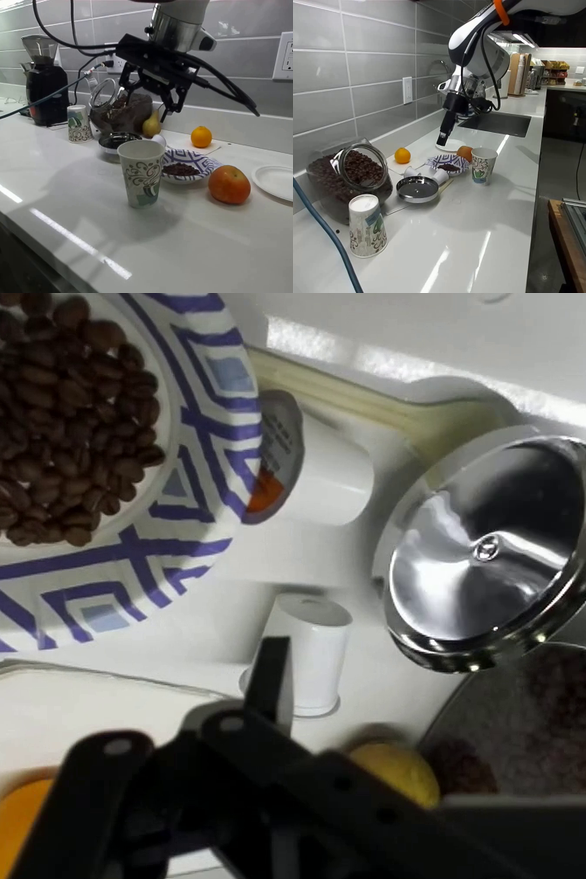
What distance separates the jar at pixel x=551, y=727 from the camera?
Answer:
0.340 metres.
Tell me if the pale utensil at pixel x=393, y=415 is nearer to the camera than 0.1 metres.
Answer:
No.
When you look at this picture and think about how far things are from the camera, which would you say is nearer, pixel x=486, y=406 or pixel x=311, y=728?
Answer:
Pixel x=486, y=406.
Where along the depth axis is the orange at pixel x=6, y=831, counting from the camera?
Answer:
0.302 metres.
